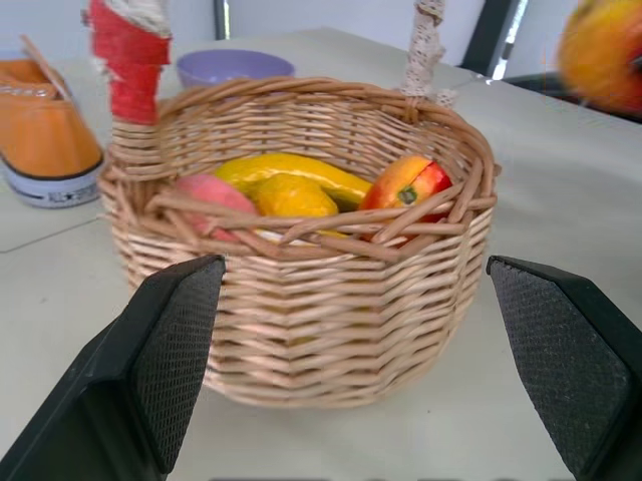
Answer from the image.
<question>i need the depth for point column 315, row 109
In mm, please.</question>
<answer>roughly 289 millimetres</answer>
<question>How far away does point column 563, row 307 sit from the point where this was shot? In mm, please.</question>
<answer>roughly 73 millimetres</answer>
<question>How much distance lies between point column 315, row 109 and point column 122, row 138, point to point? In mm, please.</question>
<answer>roughly 175 millimetres</answer>
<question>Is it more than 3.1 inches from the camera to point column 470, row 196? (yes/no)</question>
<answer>yes</answer>
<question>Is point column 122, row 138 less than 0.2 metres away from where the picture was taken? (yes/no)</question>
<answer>yes</answer>
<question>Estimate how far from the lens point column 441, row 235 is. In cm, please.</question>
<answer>roughly 15.2 centimetres</answer>
